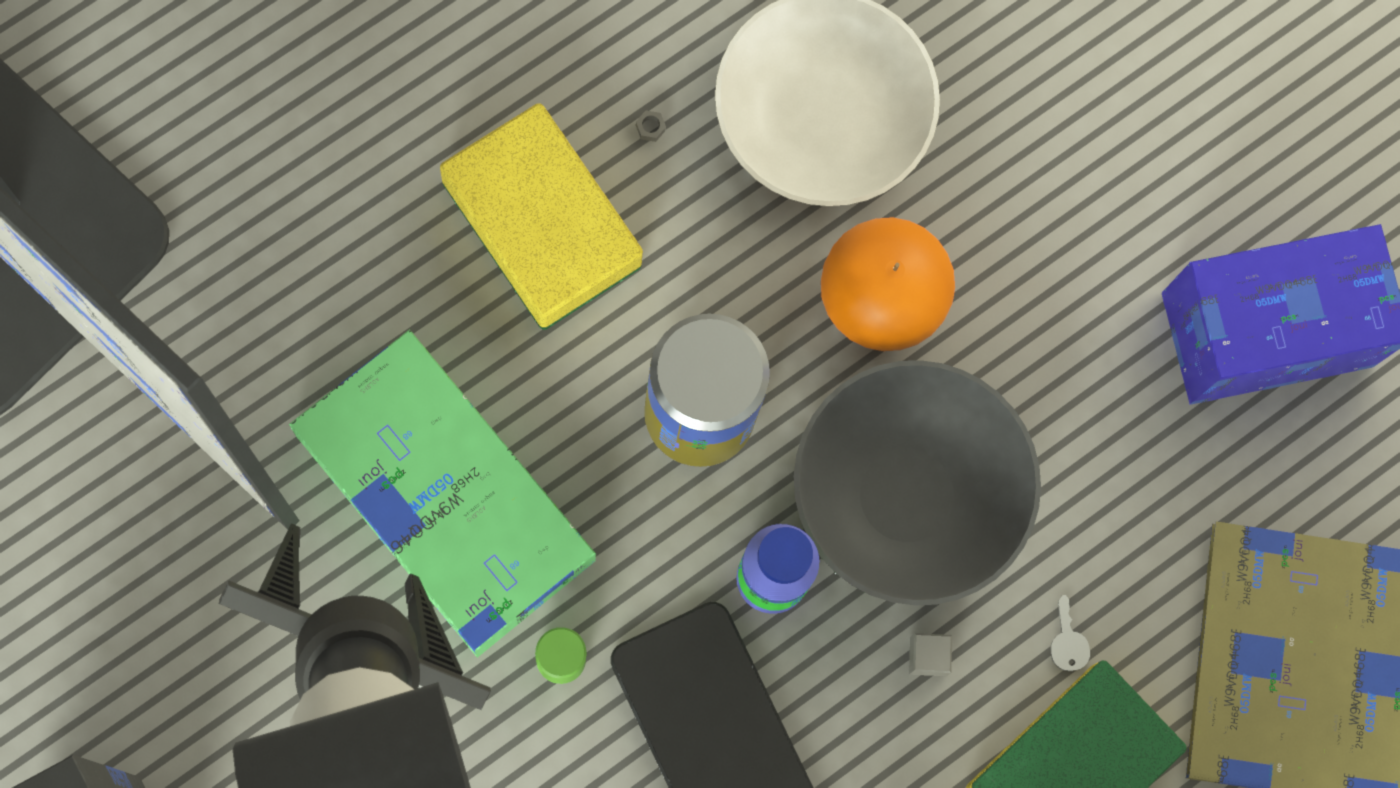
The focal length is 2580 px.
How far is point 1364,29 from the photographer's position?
160.3 cm

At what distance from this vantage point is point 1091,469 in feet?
5.048

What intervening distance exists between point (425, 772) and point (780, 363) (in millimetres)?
581

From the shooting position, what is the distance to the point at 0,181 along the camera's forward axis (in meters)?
1.481

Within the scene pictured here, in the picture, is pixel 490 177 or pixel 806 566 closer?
pixel 806 566

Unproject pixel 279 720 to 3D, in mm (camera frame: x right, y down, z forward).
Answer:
(-242, 188, 1486)

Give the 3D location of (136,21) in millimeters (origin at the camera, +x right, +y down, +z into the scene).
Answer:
(-342, -226, 1566)

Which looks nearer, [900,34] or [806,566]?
[806,566]

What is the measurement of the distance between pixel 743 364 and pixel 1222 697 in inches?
13.88

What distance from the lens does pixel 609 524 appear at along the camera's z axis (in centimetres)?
151.8

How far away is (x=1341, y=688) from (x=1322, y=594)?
0.183ft

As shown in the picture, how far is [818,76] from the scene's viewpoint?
157.6 centimetres

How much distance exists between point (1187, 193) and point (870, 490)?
0.890ft

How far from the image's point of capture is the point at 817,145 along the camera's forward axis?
156.7cm

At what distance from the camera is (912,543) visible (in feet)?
4.988

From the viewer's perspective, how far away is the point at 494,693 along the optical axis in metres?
1.495

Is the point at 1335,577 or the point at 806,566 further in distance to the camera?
the point at 1335,577
